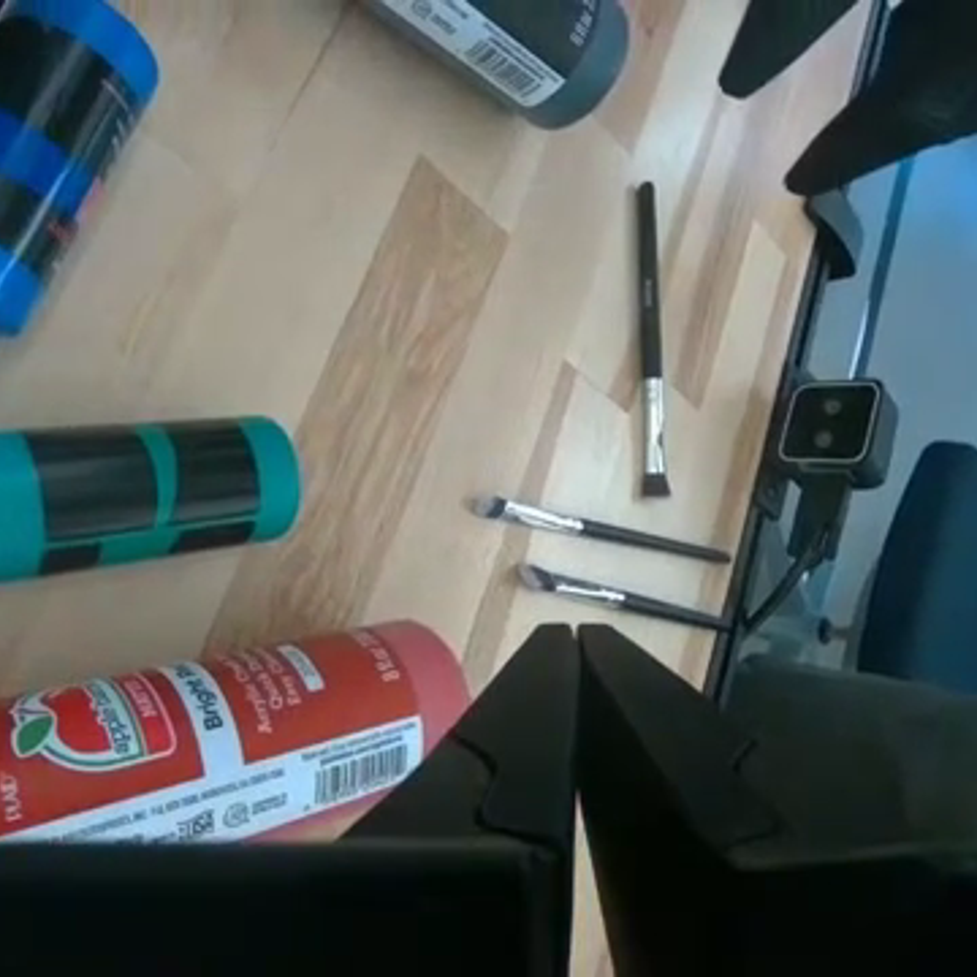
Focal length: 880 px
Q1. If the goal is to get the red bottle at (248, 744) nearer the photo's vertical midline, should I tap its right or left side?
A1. Left

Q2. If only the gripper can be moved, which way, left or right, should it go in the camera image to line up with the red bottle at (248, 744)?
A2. Left

